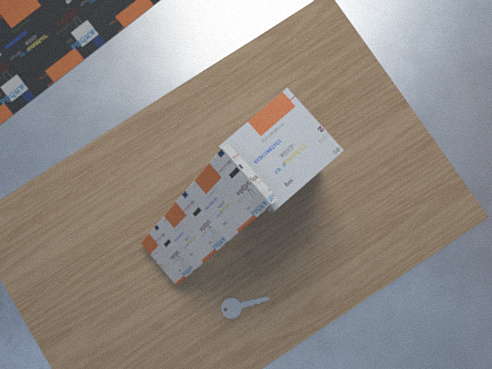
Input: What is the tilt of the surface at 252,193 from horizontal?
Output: 40°.
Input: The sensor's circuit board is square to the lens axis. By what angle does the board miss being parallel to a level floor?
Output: 5°.
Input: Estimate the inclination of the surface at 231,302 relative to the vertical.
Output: 89°.
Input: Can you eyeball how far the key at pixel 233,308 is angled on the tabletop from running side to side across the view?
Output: 5°.
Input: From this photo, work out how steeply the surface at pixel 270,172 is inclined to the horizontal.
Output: 0°.
